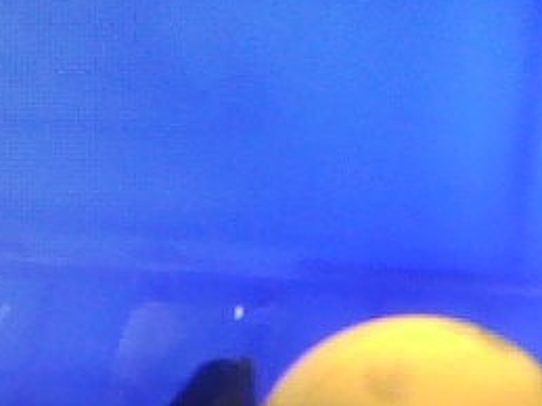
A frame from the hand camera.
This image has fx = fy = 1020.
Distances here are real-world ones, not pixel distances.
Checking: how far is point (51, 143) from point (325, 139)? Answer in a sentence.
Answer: I'd say 4.5 cm.
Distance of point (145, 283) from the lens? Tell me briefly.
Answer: Roughly 20.4 cm.
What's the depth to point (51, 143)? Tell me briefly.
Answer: Somewhere near 16.8 cm.
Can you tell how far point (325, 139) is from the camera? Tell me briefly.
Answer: Close to 15.2 cm.
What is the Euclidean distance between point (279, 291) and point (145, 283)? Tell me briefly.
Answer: Close to 2.6 cm.
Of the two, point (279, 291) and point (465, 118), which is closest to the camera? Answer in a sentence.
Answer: Point (465, 118) is closer.
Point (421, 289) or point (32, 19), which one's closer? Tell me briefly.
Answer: Point (32, 19), by the look of it.
